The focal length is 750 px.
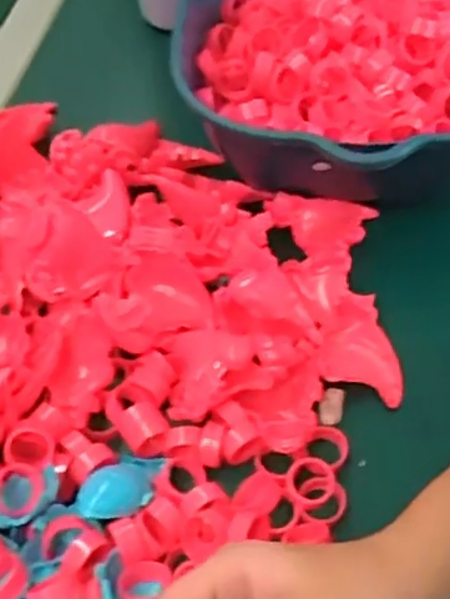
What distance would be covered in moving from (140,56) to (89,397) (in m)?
0.387

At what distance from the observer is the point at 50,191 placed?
1.715 feet

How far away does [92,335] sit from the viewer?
0.435 meters

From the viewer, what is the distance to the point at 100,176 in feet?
1.679

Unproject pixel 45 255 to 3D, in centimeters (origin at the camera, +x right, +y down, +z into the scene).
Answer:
(-10.5, -2.6, 44.7)

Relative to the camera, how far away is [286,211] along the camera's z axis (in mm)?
511

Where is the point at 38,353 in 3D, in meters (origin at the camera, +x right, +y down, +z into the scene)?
(-0.111, 0.033, 0.454)

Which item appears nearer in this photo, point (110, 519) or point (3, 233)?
point (110, 519)

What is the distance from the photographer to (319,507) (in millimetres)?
405

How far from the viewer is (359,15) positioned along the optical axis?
511 millimetres

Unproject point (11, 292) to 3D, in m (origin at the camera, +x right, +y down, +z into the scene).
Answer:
(-0.127, -0.004, 0.457)

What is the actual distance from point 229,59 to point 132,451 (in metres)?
0.279

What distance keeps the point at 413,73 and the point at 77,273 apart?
0.259m

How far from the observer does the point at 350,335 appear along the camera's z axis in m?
0.469

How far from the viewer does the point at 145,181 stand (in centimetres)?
53.3

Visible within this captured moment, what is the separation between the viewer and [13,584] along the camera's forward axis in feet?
1.203

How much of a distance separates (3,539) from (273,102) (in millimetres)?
320

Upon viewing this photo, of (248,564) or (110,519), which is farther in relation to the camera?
(110,519)

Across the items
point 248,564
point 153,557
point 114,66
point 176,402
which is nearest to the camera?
point 248,564

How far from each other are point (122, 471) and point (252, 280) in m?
0.136

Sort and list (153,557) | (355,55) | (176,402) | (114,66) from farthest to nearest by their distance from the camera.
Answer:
(114,66) > (355,55) > (176,402) > (153,557)

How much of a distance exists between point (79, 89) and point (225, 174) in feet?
0.886

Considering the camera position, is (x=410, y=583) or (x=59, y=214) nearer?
(x=410, y=583)
